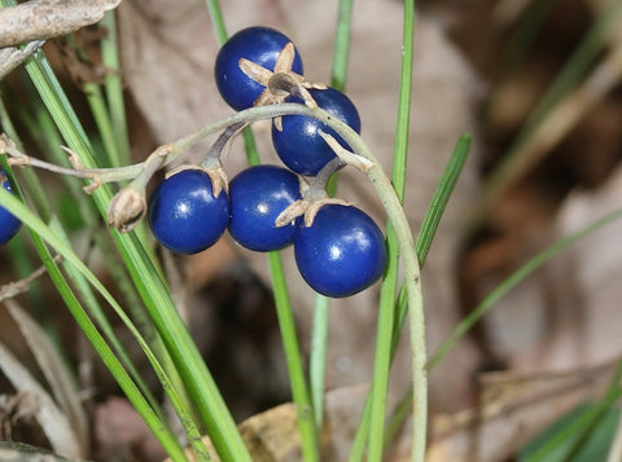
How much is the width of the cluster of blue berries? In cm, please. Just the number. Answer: 1.9
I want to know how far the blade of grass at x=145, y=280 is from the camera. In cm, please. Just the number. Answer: 12.3
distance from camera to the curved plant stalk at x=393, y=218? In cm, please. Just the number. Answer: 11.2
